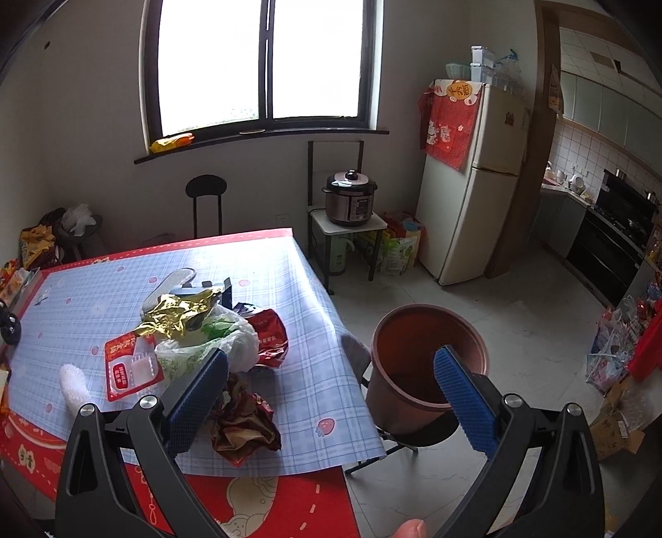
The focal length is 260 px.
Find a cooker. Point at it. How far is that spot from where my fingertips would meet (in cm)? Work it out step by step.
Where the fingertips would meet: pixel (331, 345), depth ≈ 12.9 cm
Cooker: pixel (351, 199), depth ≈ 128.9 cm
Forward = object depth - fingertip depth = 128.9 - 12.9 = 116.0 cm
Right of the fingertips ≈ 11.2 cm
Down from the fingertips ≈ -43.3 cm
Distance = √(forward² + right² + down²) = √(116.0² + 11.2² + (-43.3)²) = 124.3 cm
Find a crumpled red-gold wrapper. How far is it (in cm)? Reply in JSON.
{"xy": [246, 426], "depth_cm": 27.6}
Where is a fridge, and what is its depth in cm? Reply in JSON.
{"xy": [472, 182], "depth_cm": 120.9}
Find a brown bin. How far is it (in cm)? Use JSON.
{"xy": [418, 364], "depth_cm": 62.9}
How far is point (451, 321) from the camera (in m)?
0.545
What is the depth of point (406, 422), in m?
0.475
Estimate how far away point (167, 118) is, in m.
1.070
